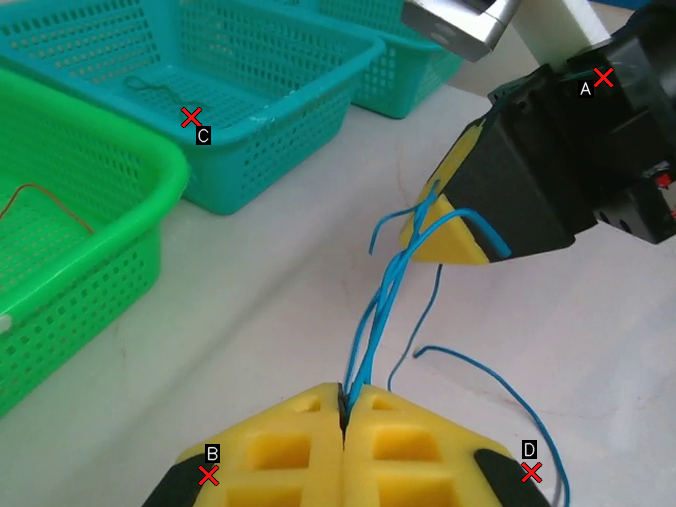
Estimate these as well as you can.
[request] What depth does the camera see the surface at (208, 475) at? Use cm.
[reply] Its depth is about 5.9 cm.
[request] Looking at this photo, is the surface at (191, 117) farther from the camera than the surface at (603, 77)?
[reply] yes
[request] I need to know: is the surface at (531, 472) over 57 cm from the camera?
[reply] no
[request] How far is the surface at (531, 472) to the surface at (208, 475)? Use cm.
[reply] Somewhere around 24.4 cm.
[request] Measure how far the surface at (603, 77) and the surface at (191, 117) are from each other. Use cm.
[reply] Best guess: 44.6 cm.
